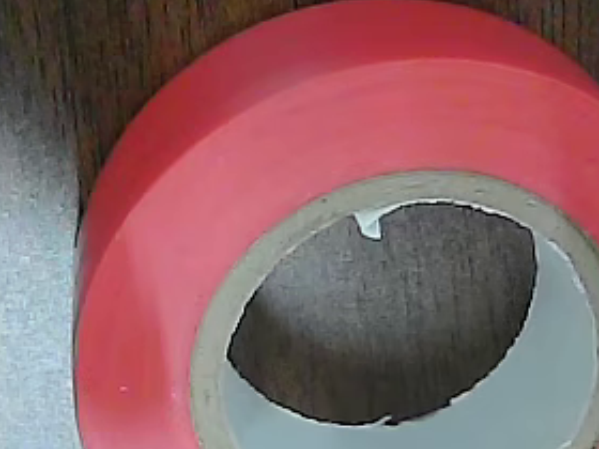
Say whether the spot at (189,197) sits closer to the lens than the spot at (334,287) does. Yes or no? Yes.
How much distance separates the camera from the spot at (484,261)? Close to 140 mm.
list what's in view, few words roll of red tape, dark wood-grain surface, pale grey area at left
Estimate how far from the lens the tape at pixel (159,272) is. About 97 mm from the camera.
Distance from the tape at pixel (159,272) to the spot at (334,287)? My estimate is 52 mm.
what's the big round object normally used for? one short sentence It's a roll of tape, used for sticking, sealing or marking things.
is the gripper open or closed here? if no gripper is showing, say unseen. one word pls Unseen
